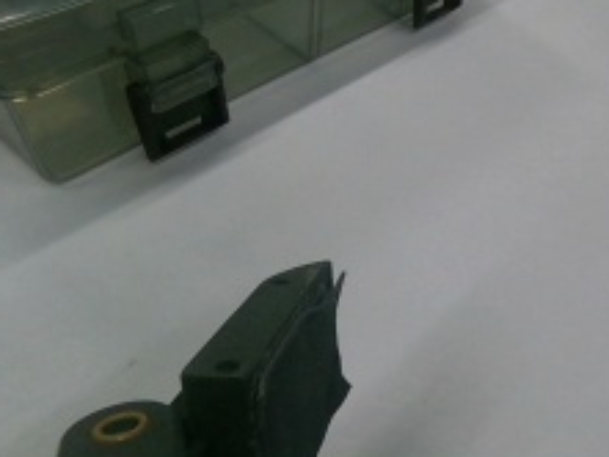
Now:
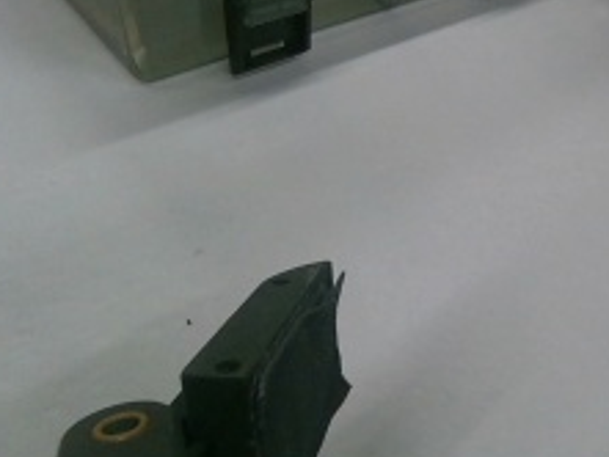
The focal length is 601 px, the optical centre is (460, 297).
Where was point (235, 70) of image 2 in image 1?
[152, 156]
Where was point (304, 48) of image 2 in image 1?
[224, 120]
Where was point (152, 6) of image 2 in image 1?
[48, 110]
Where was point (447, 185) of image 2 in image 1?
[389, 245]
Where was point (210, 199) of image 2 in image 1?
[139, 301]
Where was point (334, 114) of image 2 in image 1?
[263, 185]
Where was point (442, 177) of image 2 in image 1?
[383, 236]
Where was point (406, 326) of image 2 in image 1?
[360, 407]
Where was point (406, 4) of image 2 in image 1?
[328, 52]
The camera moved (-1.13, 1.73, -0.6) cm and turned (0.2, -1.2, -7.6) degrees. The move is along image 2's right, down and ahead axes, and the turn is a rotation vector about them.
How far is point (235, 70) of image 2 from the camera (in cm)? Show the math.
In image 1: (152, 156)
Lens distortion: small
Corrected for the turn = (152, 156) rotated by (-0.2, 1.2, 7.6) degrees = (189, 121)
Parallax in y = 121 - 70 = 51 px
Pixels from centre = 121 - 297 = -176 px
Depth = (focal length · move down - pixels from centre · move ahead) / parallax = (601 · 1.73 - (-176) · (-0.6)) / 51 = (1039.73 - 105.6) / 51 = 934.13 / 51 = 18.3 cm
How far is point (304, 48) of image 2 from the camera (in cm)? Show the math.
In image 1: (224, 120)
Lens distortion: small
Corrected for the turn = (224, 120) rotated by (-0.2, 1.2, 7.6) degrees = (264, 95)
Parallax in y = 95 - 48 = 47 px
Pixels from centre = 95 - 297 = -202 px
Depth = (focal length · move down - pixels from centre · move ahead) / parallax = (601 · 1.73 - (-202) · (-0.6)) / 47 = (1039.73 - 121.2) / 47 = 918.53 / 47 = 19.5 cm
